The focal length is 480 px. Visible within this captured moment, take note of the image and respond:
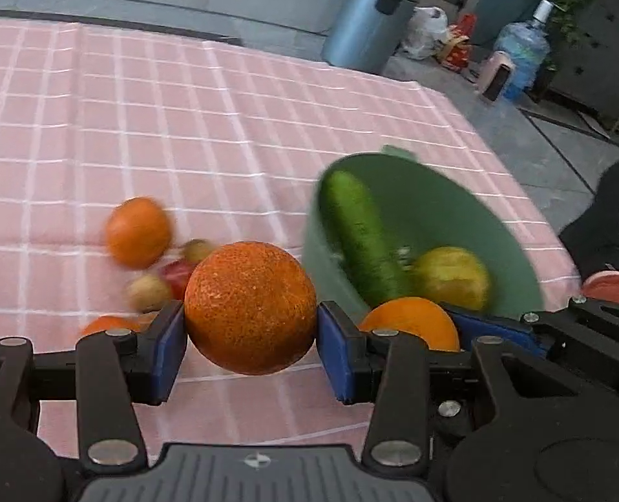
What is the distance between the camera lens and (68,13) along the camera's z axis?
124.5 cm

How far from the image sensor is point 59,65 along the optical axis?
410 mm

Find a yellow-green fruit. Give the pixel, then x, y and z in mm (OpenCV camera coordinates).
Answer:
(451, 279), at (105, 23, 348)

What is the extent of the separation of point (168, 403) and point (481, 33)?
2700 mm

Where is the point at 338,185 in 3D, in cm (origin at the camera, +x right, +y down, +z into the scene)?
(2.0, -4.4, 32.3)

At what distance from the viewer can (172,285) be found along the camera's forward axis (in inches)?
11.43

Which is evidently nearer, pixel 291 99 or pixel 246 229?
pixel 246 229

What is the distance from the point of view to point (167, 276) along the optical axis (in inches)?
11.50

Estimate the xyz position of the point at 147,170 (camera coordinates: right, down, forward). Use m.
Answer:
(-0.129, -0.063, 0.368)

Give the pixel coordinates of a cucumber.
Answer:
(360, 237)

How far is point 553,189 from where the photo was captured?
5.839 ft

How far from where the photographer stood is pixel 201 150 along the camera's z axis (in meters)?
0.411

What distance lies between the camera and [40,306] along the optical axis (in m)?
0.255

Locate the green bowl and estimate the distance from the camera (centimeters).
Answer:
[479,219], 38.7 centimeters

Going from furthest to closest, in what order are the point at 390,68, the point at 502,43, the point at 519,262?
the point at 502,43
the point at 390,68
the point at 519,262

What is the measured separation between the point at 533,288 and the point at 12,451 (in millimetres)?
359

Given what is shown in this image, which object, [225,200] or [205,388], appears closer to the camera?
[205,388]

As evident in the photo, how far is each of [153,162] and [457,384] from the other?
337 mm

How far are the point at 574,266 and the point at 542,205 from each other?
3.964ft

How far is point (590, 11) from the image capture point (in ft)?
6.933
